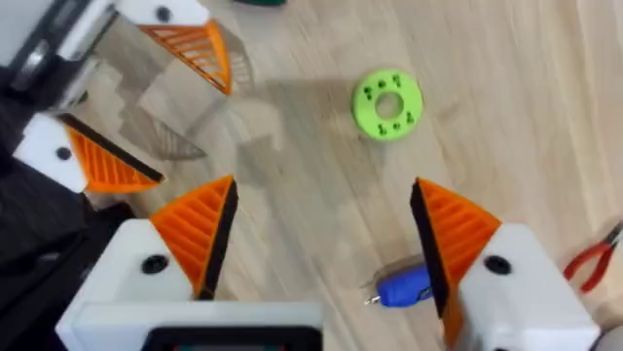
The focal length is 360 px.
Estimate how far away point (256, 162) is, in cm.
46.7
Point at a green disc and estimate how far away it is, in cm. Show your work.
Location: (384, 82)
Endpoints: (387, 69), (387, 139)
Size in pixels = 139 - 69 = 70 px
Real size ≈ 8.7 cm
Distance = focal length * real size / size in pixels = 360 * 8.7 / 70 = 44.7 cm
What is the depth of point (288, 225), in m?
0.494
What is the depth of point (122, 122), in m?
0.437
